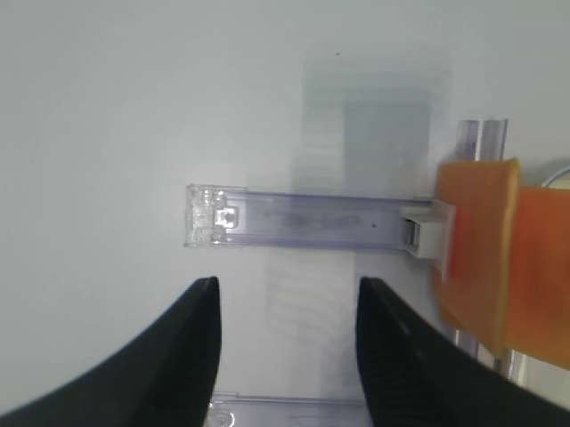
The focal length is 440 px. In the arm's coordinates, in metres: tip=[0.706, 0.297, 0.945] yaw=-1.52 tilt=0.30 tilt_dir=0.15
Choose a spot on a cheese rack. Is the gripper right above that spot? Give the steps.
Cheese rack: pixel (303, 219)
Where the gripper would land: (292, 218)
Error right in the picture ~ 0.007 m
Error up in the picture ~ 0.000 m
Picture right, in the arm's axes = (cos(yaw), sin(yaw)) = (cos(-1.52), sin(-1.52)) = (0.051, -0.999)
Picture up, in the arm's axes = (-sin(yaw), cos(yaw)) = (0.999, 0.051)
Move = error right * picture right + error up * picture up = 0.007 * (0.051, -0.999) + 0.000 * (0.999, 0.051) = (0.000, -0.007) m
New position = tip + move = (0.706, 0.297) + (0.000, -0.007) = (0.706, 0.290) m
Length of the move = sqrt(0.000**2 + (-0.007)**2) = 0.007 m
Lined up (within 0.02 m)? 0.007 < 0.02, so yes
